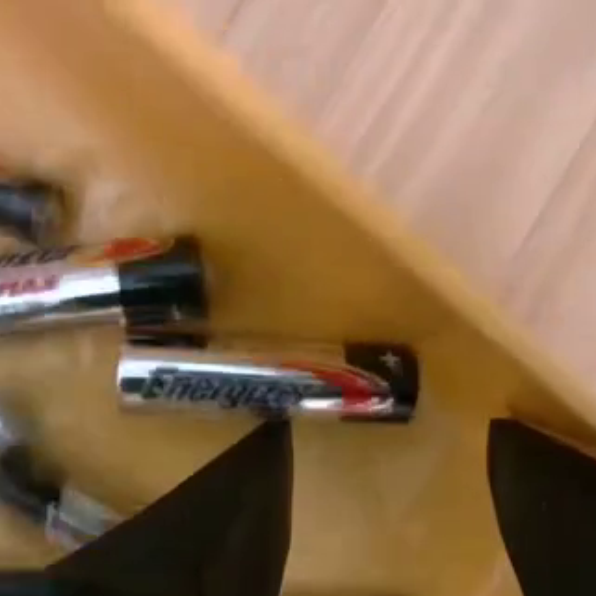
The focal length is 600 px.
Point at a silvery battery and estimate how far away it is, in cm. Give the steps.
Position in the image: (129, 281)
Endpoints: (26, 253), (31, 325)
Size in pixels = √((31 − 26)² + (325 − 253)²) = 72 px
Actual size ≈ 1.2 cm
Distance = focal length × actual size ÷ size in pixels = 600 × 1.2 ÷ 72 = 10.0 cm
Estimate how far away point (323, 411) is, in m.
0.106
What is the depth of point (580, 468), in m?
0.082
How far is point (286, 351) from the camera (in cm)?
10.5
